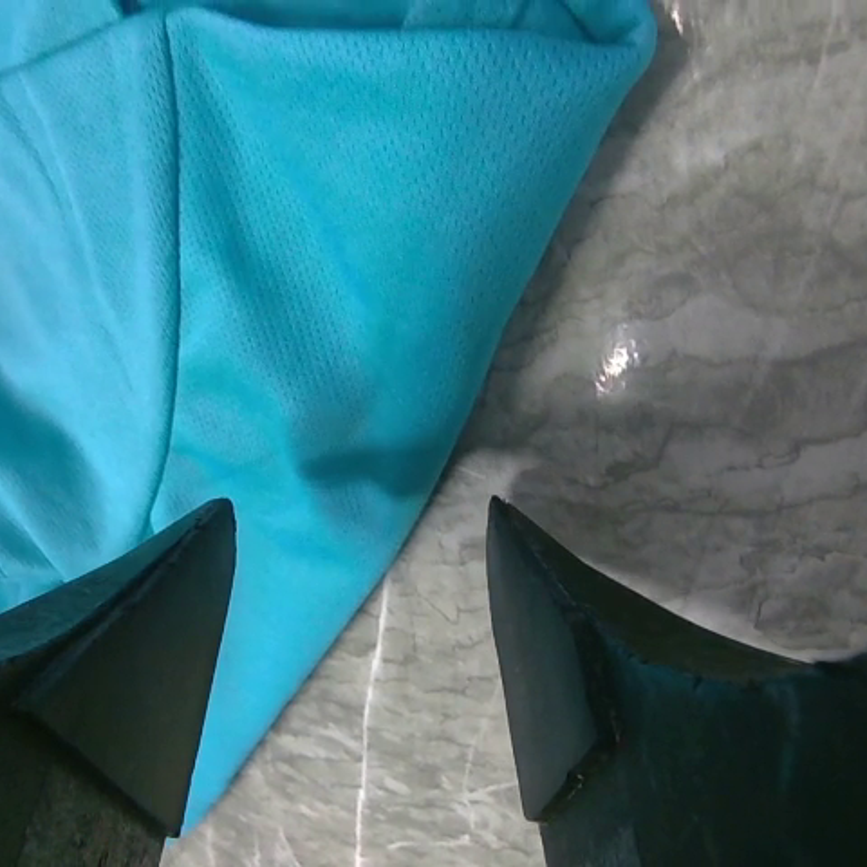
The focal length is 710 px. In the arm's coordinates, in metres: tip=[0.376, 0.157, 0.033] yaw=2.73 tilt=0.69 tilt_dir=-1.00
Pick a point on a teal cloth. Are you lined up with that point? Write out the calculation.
Teal cloth: pixel (177, 257)
Where the gripper would land if lowered straight down: (380, 499)
Error right in the image ≈ -0.046 m
Error up in the image ≈ 0.048 m
Image right, in the arm's axes = (cos(yaw), sin(yaw)) = (cos(2.73), sin(2.73)) = (-0.916, 0.400)
Image up, in the arm's axes = (-sin(yaw), cos(yaw)) = (-0.400, -0.916)
Move = error right * image right + error up * image up = -0.046 * (-0.916, 0.400) + 0.048 * (-0.400, -0.916) = (0.023, -0.062) m
New position = tip + move = (0.376, 0.157) + (0.023, -0.062) = (0.399, 0.095) m
Length of the move = sqrt(0.023^2 + (-0.062)^2) = 0.066 m
Lined up (within 0.02 m)? 0.066 >= 0.02, so no
